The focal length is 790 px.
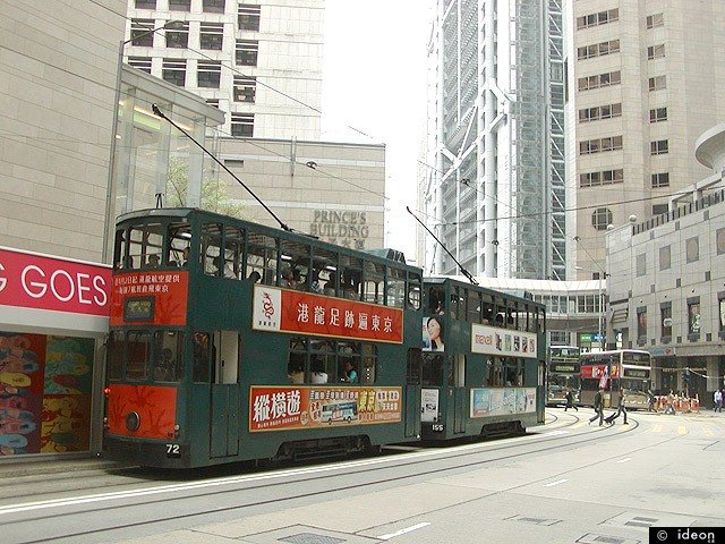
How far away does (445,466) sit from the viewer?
1489cm

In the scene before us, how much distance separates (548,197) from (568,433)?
53432 millimetres

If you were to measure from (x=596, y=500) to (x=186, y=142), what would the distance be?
1875 cm

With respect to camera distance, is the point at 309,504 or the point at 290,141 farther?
the point at 290,141

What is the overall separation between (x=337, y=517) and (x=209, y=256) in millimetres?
4920

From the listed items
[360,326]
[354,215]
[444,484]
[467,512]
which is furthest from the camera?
[354,215]

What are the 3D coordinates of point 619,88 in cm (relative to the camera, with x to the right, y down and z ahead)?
(2188, -1560, 6750)

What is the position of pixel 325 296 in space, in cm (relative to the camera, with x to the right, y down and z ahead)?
(-68, 45, 1455)

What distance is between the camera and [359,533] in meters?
8.23

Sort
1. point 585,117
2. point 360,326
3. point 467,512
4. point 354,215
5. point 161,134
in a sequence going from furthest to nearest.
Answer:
point 585,117 → point 354,215 → point 161,134 → point 360,326 → point 467,512

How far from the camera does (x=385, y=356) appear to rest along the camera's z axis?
16453 mm

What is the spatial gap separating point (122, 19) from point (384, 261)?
943cm

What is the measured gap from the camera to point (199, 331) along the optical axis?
39.7 feet

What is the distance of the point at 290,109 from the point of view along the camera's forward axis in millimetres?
54812

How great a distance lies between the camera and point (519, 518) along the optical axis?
31.0 ft

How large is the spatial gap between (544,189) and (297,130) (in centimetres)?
3158

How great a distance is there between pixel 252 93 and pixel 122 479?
46.4m

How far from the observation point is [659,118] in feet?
220

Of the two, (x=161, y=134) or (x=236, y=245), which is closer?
(x=236, y=245)

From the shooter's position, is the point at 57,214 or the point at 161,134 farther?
the point at 161,134

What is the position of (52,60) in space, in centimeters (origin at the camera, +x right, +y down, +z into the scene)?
(-701, -478, 1792)

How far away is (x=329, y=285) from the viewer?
14852 mm

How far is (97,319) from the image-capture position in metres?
13.6
